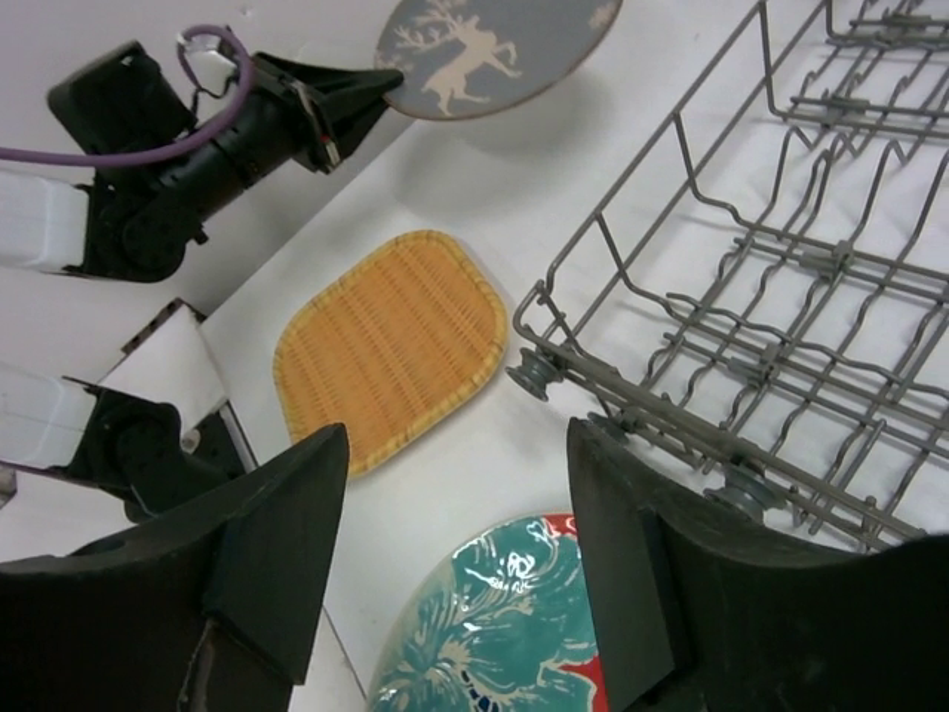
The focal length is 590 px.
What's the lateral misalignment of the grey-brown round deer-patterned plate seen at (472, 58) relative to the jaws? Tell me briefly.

3 millimetres right, roughly.

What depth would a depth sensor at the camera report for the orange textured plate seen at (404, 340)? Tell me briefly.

Maybe 483 millimetres.

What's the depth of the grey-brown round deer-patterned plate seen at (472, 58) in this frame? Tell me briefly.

450 millimetres, roughly.

